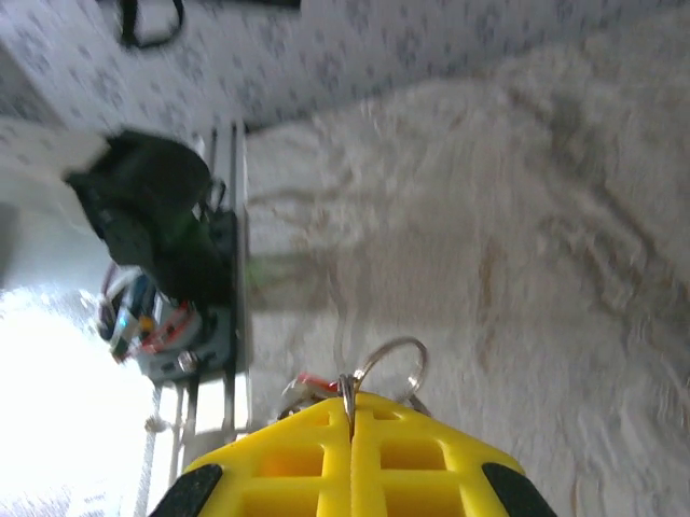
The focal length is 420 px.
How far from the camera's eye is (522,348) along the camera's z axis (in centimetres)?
28.8

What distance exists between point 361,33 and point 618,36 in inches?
13.11

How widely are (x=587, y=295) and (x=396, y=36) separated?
0.44 metres

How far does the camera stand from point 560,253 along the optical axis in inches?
13.11

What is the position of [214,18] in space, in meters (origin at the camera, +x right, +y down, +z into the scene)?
(-0.164, -0.299, 0.518)

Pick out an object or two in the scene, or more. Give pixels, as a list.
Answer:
- keyring (396,340)

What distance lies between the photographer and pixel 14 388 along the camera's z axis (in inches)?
14.40

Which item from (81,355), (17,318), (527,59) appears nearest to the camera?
(81,355)

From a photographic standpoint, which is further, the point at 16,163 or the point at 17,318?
the point at 17,318

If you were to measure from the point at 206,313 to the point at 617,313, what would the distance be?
317 mm

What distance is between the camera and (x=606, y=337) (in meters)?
0.28

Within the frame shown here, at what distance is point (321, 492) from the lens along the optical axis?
5.8cm

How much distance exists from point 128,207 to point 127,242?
0.102ft

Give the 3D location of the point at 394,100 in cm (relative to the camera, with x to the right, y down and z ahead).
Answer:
(6.3, -21.0, 55.6)

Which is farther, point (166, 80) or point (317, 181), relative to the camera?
point (166, 80)

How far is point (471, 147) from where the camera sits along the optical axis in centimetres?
45.2

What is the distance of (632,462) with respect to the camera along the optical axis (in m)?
0.23

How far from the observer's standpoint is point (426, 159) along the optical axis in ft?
1.49
